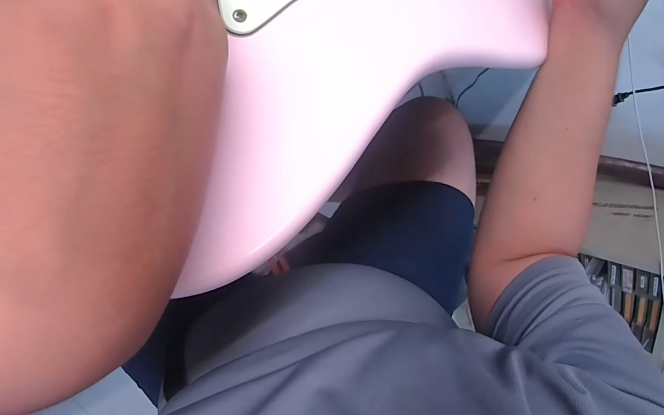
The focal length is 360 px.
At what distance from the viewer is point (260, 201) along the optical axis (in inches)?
5.94

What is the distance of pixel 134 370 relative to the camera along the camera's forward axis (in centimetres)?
37.1

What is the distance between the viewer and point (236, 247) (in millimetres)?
149

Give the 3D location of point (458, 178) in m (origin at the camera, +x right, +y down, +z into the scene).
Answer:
(0.188, -0.042, 0.512)

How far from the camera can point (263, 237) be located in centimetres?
15.5

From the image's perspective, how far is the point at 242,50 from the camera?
136mm

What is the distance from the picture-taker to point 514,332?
0.778ft

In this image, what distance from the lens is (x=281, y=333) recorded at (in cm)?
30.7

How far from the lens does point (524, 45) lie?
223mm

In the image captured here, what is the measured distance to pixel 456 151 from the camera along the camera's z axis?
524 millimetres

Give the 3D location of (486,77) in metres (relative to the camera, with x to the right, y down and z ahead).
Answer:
(0.500, -0.408, 1.017)

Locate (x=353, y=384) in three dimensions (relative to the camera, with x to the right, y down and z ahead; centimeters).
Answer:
(1.6, 11.0, 20.6)
